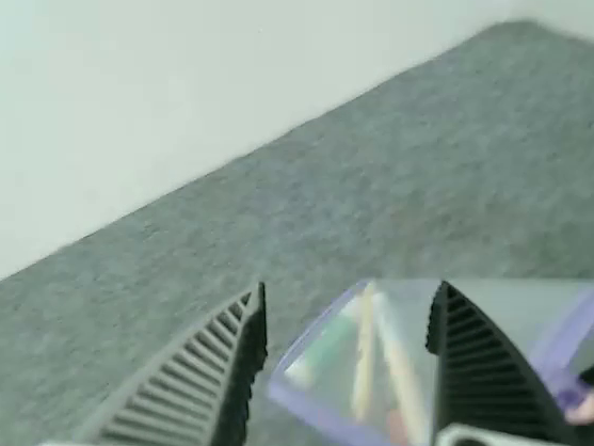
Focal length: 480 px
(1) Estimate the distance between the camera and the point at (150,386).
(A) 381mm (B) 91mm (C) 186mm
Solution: B
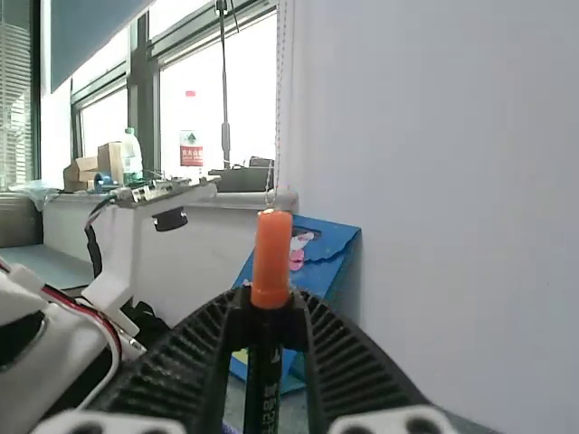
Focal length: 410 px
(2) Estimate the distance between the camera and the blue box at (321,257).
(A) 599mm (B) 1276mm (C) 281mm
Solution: A
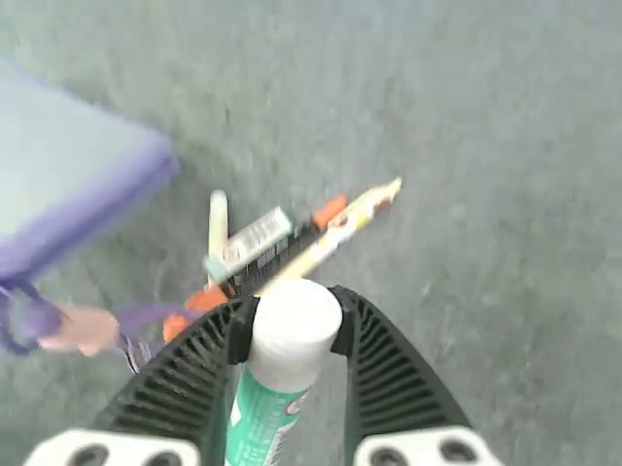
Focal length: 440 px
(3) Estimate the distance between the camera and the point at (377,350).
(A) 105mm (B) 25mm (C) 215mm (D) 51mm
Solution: A
